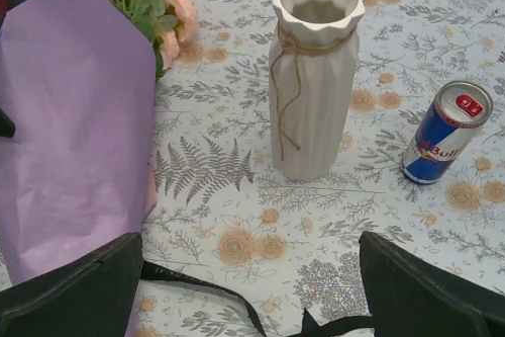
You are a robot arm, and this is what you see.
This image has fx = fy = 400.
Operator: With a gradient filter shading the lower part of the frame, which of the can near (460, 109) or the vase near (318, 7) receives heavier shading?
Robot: The can.
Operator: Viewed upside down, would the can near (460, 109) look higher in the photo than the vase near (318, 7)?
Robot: Yes.
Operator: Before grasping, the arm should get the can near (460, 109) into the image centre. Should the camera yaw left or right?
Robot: Right.
